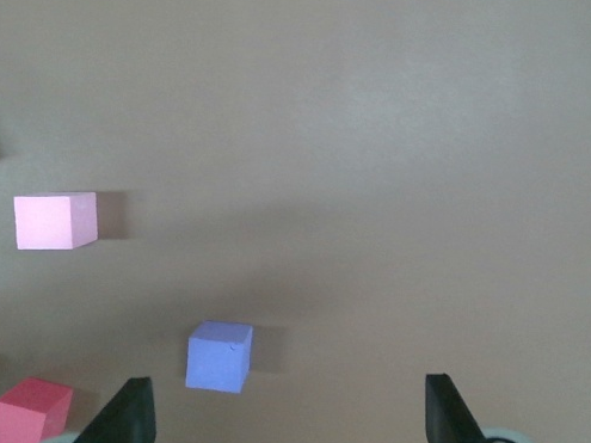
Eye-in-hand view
(1) Give me the depth of pixel 503,431. (Unit: centimetres)
Solution: 55.3
(2) Q: distance between pixel 410,35 and pixel 313,352 in centimetres?
Solution: 39.8
(3) Find the depth of pixel 31,240. (Unit: centimetres)
Solution: 52.0
(4) Say how far pixel 31,240 is from pixel 503,431. (Unit: centimetres)
Solution: 59.3
(5) Tell me the distance between pixel 343,375 and pixel 260,288. (Unit: centimetres)
Solution: 15.1
